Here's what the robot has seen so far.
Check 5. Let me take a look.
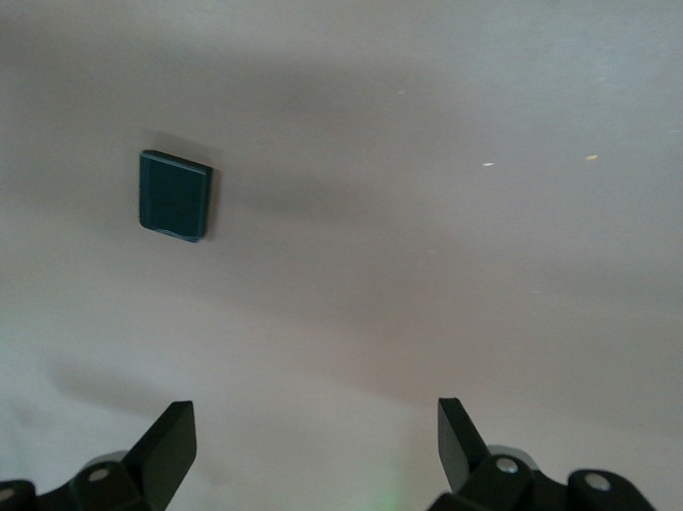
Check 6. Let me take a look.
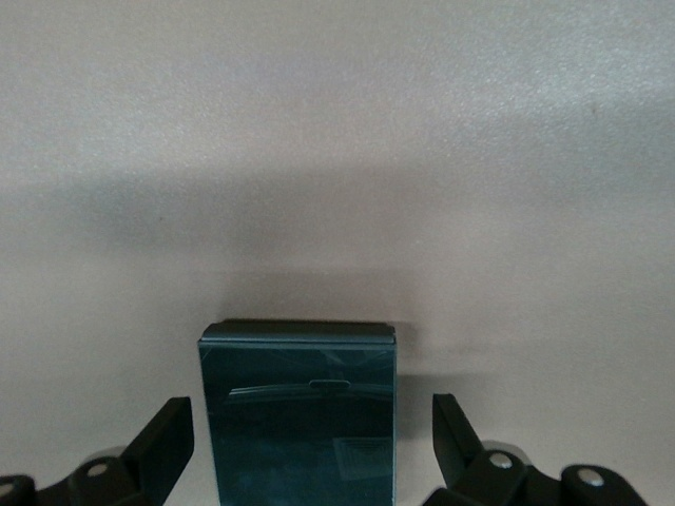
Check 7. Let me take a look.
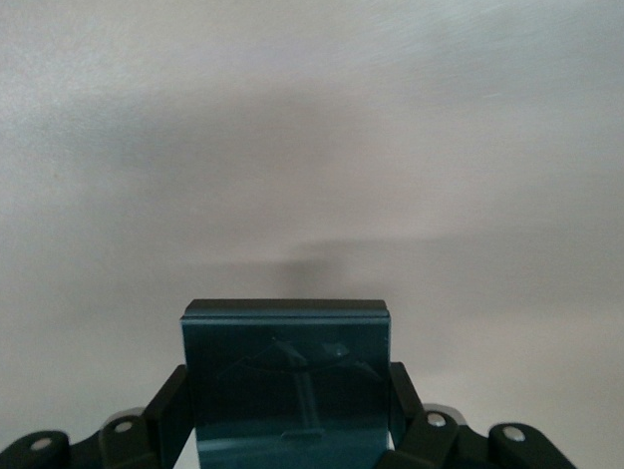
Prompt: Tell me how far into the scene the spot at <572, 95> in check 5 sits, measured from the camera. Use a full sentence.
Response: In camera coordinates, the spot at <572, 95> in check 5 has a depth of 32.8 cm.

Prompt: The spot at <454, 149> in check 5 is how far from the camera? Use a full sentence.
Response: The depth of the spot at <454, 149> in check 5 is 36.4 cm.

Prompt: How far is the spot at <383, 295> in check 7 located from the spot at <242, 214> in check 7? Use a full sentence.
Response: The Euclidean distance from the spot at <383, 295> in check 7 to the spot at <242, 214> in check 7 measures 8.3 cm.

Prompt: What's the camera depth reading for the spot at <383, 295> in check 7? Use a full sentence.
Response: As far as I can tell, the spot at <383, 295> in check 7 is 20.0 cm from the camera.

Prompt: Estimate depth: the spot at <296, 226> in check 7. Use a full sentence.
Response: Measured from the camera, the spot at <296, 226> in check 7 is 18.6 cm away.

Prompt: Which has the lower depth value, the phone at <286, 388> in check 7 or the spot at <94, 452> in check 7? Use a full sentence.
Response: Out of the phone at <286, 388> in check 7 and the spot at <94, 452> in check 7, closest to the camera is the spot at <94, 452> in check 7.

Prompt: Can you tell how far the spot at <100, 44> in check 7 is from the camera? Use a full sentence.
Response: The z-distance from the camera to the spot at <100, 44> in check 7 is 15.8 cm.

